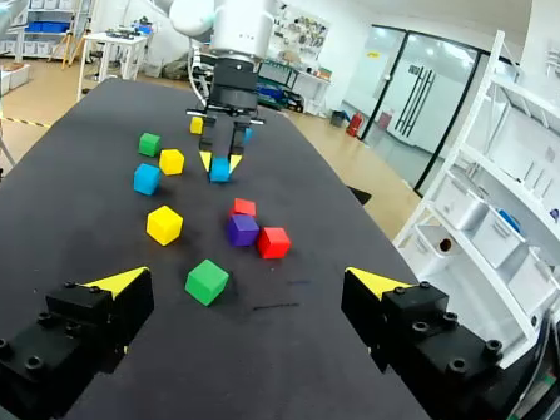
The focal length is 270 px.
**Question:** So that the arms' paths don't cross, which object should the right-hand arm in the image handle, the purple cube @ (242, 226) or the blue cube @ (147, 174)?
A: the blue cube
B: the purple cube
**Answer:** B

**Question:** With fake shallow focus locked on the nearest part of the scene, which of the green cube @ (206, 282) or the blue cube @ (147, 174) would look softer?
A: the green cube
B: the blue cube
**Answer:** B

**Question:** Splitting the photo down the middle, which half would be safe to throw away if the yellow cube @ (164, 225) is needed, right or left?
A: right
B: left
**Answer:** A

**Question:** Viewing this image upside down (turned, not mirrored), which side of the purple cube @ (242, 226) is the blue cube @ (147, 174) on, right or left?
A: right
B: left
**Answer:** A

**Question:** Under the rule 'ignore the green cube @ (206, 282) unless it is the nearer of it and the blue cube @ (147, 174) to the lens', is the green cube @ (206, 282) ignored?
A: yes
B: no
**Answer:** B

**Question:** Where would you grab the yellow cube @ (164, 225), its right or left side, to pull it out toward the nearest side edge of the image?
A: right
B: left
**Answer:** B

